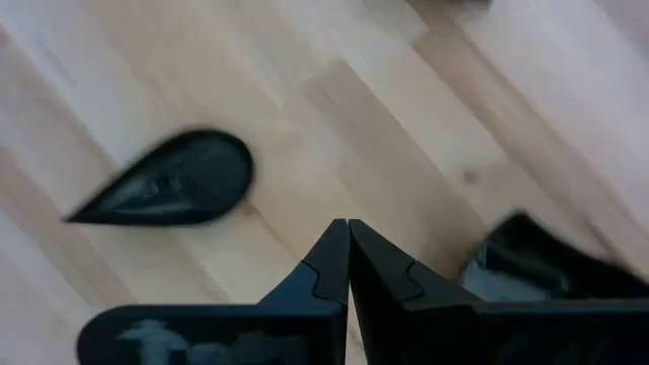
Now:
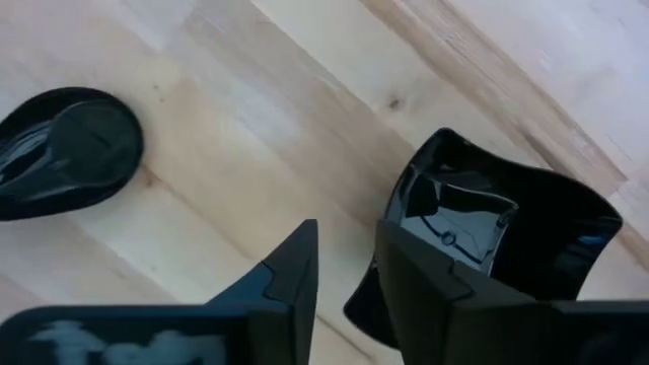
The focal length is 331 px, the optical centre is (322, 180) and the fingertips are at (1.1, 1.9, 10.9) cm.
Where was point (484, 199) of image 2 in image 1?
[543, 276]
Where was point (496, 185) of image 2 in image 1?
[557, 266]
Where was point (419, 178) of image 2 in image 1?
[489, 250]
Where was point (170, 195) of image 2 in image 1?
[263, 227]
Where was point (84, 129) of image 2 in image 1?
[206, 161]
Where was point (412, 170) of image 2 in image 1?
[486, 244]
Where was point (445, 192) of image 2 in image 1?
[510, 265]
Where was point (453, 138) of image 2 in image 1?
[527, 223]
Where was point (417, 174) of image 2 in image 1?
[490, 245]
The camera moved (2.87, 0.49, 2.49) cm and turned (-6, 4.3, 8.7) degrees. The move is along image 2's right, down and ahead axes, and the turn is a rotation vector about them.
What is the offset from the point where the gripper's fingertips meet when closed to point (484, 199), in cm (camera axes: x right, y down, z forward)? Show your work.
Same point in image 1: (543, 276)
Lens distortion: small, but there's too little parallax to triangulate reliably
Estimated depth ≈ 12.7 cm
Right of the camera = (x - centre x) · depth / focal length = (484 - 322) · 12.7 / 331 = 6.2 cm
Down from the camera = (y - centre y) · depth / focal length = (199 - 180) · 12.7 / 331 = 0.7 cm
From the fingertips = (right, down, depth) - fingertips = (6.2, 0.7, 12.7) - (1.1, 1.9, 10.9) = (5.1, -1.2, 1.8) cm
Between the fingers? no
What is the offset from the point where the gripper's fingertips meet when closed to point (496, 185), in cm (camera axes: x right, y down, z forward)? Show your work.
Same point in image 1: (557, 266)
Lens distortion: small, but there's too little parallax to triangulate reliably
Estimated depth ≈ 12.6 cm
Right of the camera = (x - centre x) · depth / focal length = (496 - 322) · 12.6 / 331 = 6.6 cm
Down from the camera = (y - centre y) · depth / focal length = (185 - 180) · 12.6 / 331 = 0.2 cm
From the fingertips = (right, down, depth) - fingertips = (6.6, 0.2, 12.6) - (1.1, 1.9, 10.9) = (5.5, -1.7, 1.7) cm
Between the fingers? no
